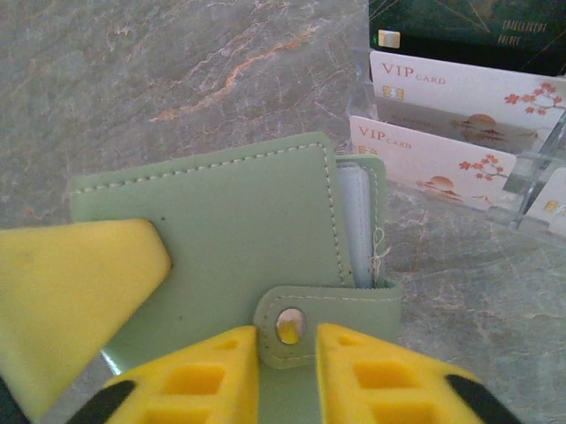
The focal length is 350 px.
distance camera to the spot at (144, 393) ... 6.1 centimetres
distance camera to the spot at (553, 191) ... 16.1 centimetres
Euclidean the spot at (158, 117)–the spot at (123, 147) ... 5.4 centimetres
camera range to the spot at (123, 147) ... 35.3 centimetres
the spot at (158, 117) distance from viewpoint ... 33.5 centimetres
